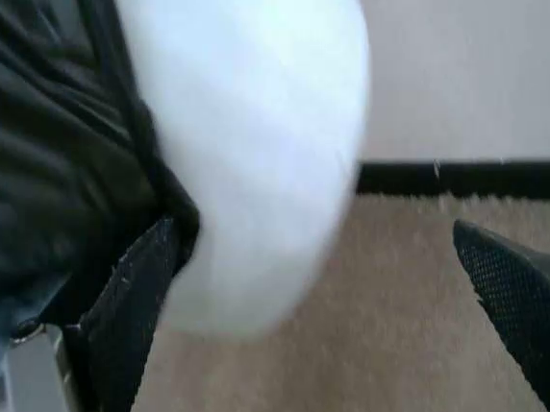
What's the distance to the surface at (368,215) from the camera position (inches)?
20.4 inches
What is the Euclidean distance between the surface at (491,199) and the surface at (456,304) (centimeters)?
14.2 centimeters
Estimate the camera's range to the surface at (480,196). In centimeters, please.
45.7 centimeters
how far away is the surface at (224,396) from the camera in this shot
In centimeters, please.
44.9 centimeters
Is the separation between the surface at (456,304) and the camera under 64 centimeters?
yes
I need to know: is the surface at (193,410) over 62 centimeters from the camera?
no
